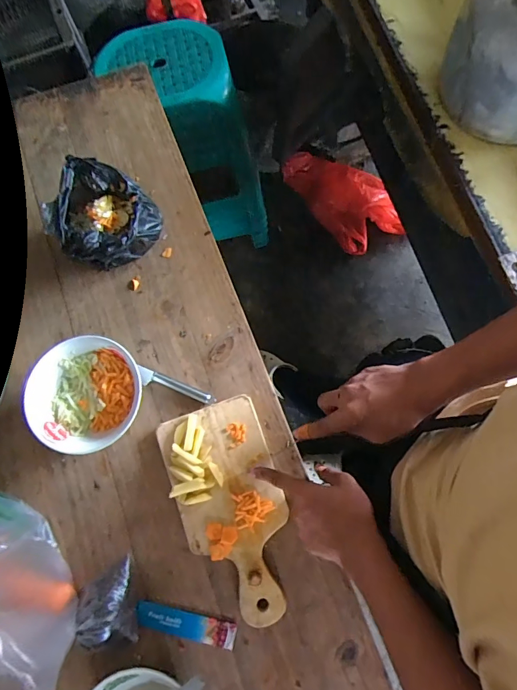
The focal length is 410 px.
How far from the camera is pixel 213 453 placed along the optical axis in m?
0.57

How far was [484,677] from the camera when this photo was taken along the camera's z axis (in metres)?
0.28

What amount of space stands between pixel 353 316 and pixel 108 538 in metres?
1.09

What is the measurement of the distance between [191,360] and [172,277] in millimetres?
143

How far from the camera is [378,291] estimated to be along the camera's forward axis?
1447 millimetres

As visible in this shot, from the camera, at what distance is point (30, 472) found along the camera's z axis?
0.59 m

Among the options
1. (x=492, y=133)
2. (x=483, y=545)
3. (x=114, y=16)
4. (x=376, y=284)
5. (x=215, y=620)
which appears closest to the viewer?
(x=483, y=545)

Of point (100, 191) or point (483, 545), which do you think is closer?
point (483, 545)

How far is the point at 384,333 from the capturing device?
140.5 centimetres

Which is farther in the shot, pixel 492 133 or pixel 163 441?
pixel 492 133

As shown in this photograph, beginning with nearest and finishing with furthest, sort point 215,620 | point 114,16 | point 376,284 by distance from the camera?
1. point 215,620
2. point 376,284
3. point 114,16

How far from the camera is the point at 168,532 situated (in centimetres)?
56.6

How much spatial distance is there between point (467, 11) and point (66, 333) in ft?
2.58

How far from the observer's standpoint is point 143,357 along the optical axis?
0.62 m

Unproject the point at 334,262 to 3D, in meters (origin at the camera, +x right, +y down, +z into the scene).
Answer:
(0.276, -0.298, 1.473)

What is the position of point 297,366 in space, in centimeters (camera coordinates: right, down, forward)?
(12.9, 7.1, 134.5)

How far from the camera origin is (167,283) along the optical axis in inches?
25.90

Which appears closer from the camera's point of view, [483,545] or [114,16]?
[483,545]

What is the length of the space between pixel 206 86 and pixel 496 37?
603 mm

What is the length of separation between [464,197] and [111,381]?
648 millimetres

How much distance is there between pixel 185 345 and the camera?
62.9cm

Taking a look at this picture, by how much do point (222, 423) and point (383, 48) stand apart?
78.9 centimetres

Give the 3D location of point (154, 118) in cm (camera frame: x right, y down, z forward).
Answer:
(-18.8, -40.8, 73.5)
